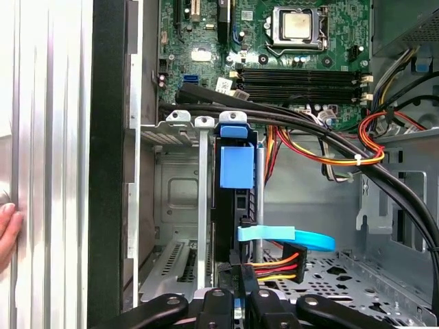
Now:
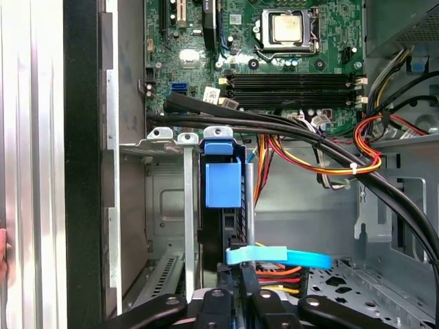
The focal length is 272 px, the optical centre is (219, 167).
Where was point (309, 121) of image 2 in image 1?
[316, 115]
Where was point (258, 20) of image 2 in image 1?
[269, 17]
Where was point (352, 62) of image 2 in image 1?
[359, 61]
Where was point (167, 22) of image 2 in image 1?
[181, 16]
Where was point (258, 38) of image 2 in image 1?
[269, 34]
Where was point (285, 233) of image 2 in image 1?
[288, 224]
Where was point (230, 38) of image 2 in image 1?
[241, 33]
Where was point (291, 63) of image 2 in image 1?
[300, 59]
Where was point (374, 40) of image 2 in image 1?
[380, 39]
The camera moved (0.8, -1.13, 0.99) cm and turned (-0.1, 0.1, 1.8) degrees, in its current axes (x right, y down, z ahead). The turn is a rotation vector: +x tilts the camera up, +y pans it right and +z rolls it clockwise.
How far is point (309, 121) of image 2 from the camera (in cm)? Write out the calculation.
Match in image 1: (316, 115)
Lens distortion: small
Corrected for the turn = (316, 115) rotated by (0.1, -0.1, -1.8) degrees = (314, 112)
Disparity in y = 112 − 121 = -9 px, too small to triangulate
Estimated depth ≈ 29.2 cm
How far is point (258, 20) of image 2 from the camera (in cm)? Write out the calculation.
Match in image 1: (269, 17)
Lens distortion: small
Corrected for the turn = (269, 17) rotated by (0.1, -0.1, -1.8) degrees = (264, 15)
Disparity in x = 264 − 258 = 6 px, too small to triangulate
Estimated depth ≈ 30.1 cm
